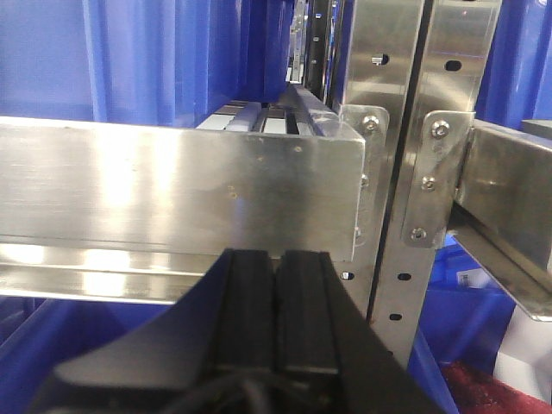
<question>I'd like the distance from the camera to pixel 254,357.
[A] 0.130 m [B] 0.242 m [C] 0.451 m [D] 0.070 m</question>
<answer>[D] 0.070 m</answer>
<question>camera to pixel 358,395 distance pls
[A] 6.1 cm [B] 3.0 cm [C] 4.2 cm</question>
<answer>[A] 6.1 cm</answer>
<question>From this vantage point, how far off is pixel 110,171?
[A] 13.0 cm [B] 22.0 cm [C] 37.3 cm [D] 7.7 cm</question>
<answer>[B] 22.0 cm</answer>
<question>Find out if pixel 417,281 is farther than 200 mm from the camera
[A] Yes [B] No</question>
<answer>[A] Yes</answer>
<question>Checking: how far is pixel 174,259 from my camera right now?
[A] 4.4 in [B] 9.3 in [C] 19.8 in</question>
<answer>[B] 9.3 in</answer>
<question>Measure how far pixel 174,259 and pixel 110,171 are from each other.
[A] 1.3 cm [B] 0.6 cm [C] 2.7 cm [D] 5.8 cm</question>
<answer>[D] 5.8 cm</answer>
